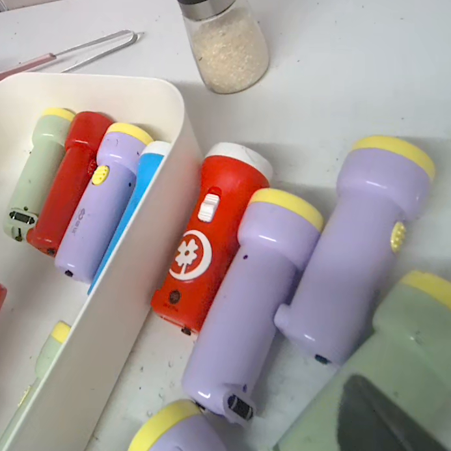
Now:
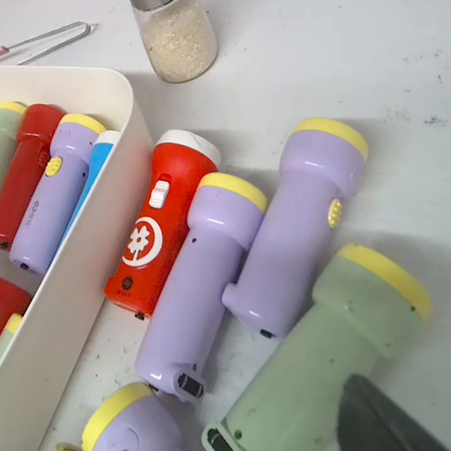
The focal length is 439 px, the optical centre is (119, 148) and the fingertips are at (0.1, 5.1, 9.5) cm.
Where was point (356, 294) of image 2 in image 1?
[423, 325]
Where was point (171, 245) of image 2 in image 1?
[220, 260]
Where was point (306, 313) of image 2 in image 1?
[365, 341]
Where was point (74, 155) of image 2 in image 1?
[120, 164]
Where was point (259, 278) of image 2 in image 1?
[315, 300]
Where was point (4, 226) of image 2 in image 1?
[51, 232]
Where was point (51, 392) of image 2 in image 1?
[94, 401]
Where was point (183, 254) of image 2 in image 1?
[233, 270]
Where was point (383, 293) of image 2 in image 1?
out of view
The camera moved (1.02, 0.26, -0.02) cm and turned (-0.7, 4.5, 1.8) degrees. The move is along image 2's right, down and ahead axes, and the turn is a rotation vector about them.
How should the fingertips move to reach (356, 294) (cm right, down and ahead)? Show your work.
Match in image 1: (423, 325)
Lens distortion: small
Corrected for the turn = (423, 325) rotated by (0.7, -4.5, -1.8) degrees = (378, 302)
Parallax in x = 378 - 356 = 22 px
Pixels from centre = 378 - 119 = 259 px
Depth = (focal length · move right - pixels from centre · move ahead) / parallax = (439 · 1.02 - 259 · (-0.02)) / 22 = (447.78 - (-5.18)) / 22 = 452.96 / 22 = 20.6 cm
Right of the camera ≈ 11.2 cm
Down from the camera ≈ 6.4 cm
From the fingertips = (right, down, depth) - fingertips = (11.2, 6.4, 20.6) - (0.1, 5.1, 9.5) = (11.1, 1.3, 11.1) cm
Would closing now pinch that exact spot? no
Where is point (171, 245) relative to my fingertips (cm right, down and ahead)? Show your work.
Match in image 1: (220, 260)
Lens distortion: small
Corrected for the turn = (220, 260) rotated by (0.7, -4.5, -1.8) degrees = (187, 250)
Parallax in x = 187 - 171 = 16 px
Pixels from centre = 187 - 119 = 68 px
Depth = (focal length · move right - pixels from centre · move ahead) / parallax = (439 · 1.02 - 68 · (-0.02)) / 16 = (447.78 - (-1.36)) / 16 = 449.14 / 16 = 28.1 cm
Right of the camera ≈ 3.4 cm
Down from the camera ≈ 5.8 cm
From the fingertips = (right, down, depth) - fingertips = (3.4, 5.8, 28.1) - (0.1, 5.1, 9.5) = (3.3, 0.7, 18.6) cm
Would closing now pinch that exact spot? no
